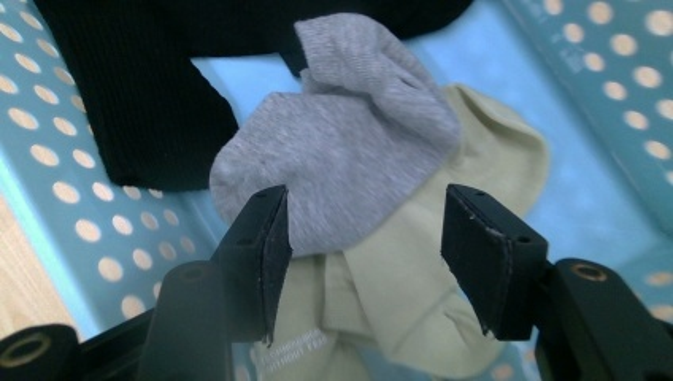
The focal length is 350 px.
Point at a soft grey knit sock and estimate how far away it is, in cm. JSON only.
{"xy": [349, 140], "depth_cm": 15.7}
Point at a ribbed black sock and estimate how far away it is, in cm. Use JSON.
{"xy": [162, 121], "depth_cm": 15.8}
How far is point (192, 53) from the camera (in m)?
0.177
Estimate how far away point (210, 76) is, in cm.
18.0
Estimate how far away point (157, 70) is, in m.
0.165
